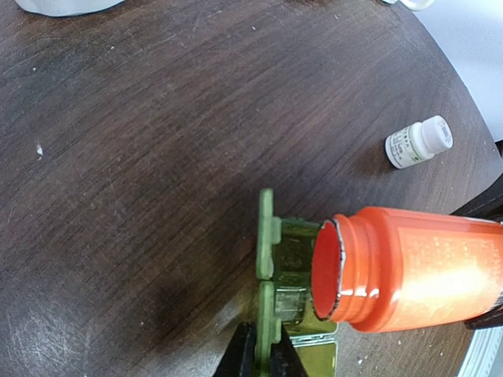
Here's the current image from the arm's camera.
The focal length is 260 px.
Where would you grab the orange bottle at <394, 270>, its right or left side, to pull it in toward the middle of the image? Left
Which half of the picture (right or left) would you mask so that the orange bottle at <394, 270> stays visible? Left
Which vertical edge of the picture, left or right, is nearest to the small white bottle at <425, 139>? Right
